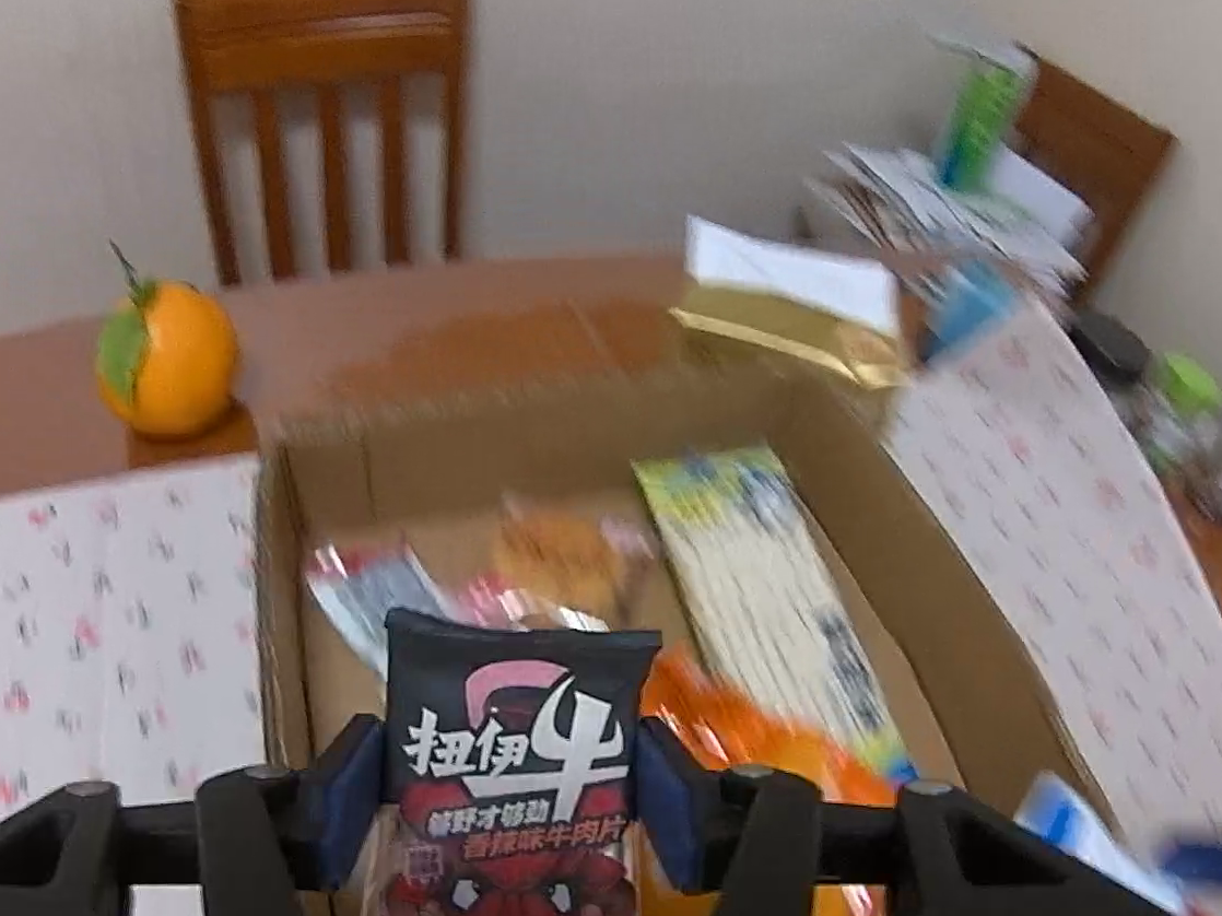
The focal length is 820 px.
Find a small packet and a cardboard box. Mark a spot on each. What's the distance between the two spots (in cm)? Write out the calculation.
Small packet: pixel (355, 583), depth ≈ 31.4 cm
Cardboard box: pixel (429, 474), depth ≈ 34.9 cm
Gap across the image ≈ 5.2 cm
Depth gap = 34.9 - 31.4 = 3.5 cm
Straight-line distance = sqrt(gap across the image^2 + depth gap^2) = sqrt(5.2^2 + 3.5^2) = 6.3 cm
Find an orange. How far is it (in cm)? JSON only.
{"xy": [167, 347], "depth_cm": 37.7}
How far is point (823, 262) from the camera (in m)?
0.461
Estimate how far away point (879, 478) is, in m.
0.325
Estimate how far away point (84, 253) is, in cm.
107.2
